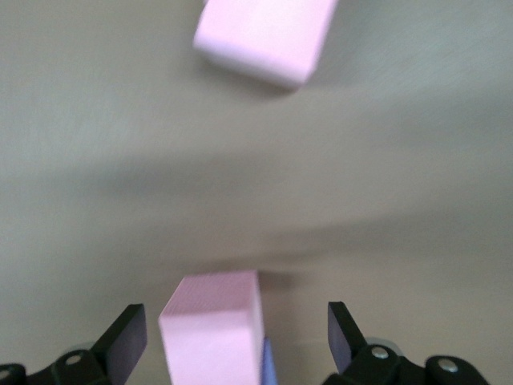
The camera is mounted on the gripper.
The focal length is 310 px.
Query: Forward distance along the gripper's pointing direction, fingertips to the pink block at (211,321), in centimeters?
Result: 2.8
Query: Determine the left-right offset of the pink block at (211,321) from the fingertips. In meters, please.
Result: left: 0.019
